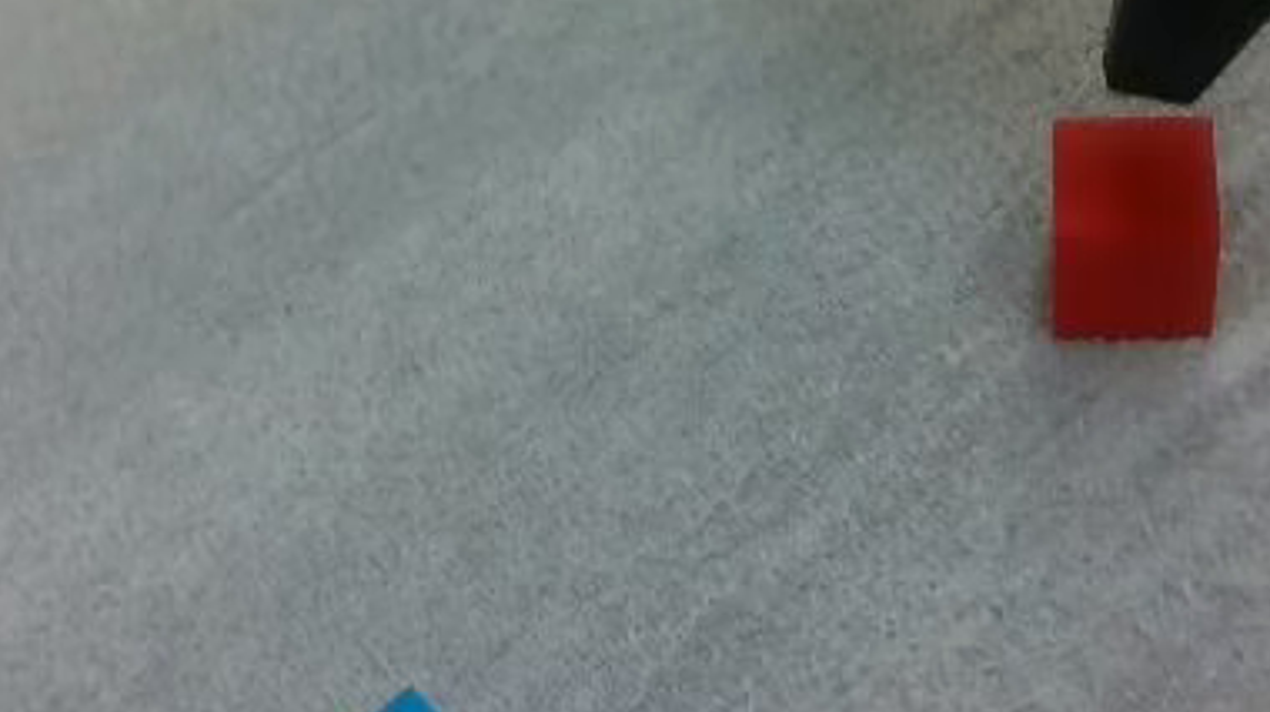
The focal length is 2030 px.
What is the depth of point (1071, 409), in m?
0.441
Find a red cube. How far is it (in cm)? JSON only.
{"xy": [1137, 215], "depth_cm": 43.6}
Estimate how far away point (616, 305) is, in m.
0.464
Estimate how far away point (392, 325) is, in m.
0.465
